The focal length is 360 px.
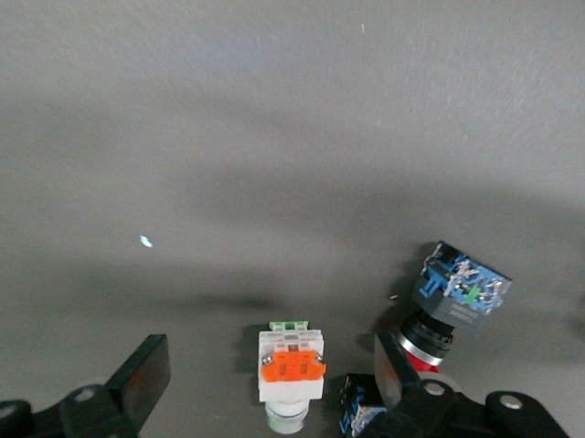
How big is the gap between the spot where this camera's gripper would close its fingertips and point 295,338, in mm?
39

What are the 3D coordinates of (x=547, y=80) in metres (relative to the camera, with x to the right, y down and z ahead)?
(0.136, -0.077, 0.189)

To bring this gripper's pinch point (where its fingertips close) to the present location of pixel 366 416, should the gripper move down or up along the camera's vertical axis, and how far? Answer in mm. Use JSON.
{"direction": "down", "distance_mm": 55}

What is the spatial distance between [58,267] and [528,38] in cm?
27.7

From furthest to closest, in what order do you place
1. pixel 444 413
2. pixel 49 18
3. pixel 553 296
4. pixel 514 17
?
pixel 553 296, pixel 514 17, pixel 49 18, pixel 444 413

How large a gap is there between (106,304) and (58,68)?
12.5cm

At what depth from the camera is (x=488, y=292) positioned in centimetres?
19.8

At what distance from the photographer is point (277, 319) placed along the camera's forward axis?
0.220m

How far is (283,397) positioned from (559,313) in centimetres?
19.9

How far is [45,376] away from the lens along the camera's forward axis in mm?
215

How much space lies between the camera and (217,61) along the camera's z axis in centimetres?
16.8

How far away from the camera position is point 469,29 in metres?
0.176

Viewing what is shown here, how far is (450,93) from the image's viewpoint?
0.185 metres

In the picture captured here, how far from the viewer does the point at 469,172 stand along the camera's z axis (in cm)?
20.2

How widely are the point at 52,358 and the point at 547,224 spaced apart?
0.314 m

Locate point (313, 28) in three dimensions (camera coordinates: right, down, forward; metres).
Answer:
(0.008, -0.093, 0.168)

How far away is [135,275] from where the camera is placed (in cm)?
19.9

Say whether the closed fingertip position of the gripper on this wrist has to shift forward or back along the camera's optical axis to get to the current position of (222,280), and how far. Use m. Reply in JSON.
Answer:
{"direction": "forward", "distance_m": 0.042}

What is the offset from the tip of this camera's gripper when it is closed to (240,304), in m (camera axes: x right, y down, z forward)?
(-0.022, -0.013, 0.048)

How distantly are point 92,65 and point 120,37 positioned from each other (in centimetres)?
1.8

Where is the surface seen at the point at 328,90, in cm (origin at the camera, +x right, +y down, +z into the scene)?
(1.7, -6.7, 17.8)

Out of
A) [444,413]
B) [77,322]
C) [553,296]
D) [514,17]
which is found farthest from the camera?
[553,296]

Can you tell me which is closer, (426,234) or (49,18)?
(49,18)

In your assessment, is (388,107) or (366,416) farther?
(366,416)

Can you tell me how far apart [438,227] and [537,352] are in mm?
135

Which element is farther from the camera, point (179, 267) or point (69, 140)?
point (179, 267)

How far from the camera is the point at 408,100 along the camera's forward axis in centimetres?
18.4
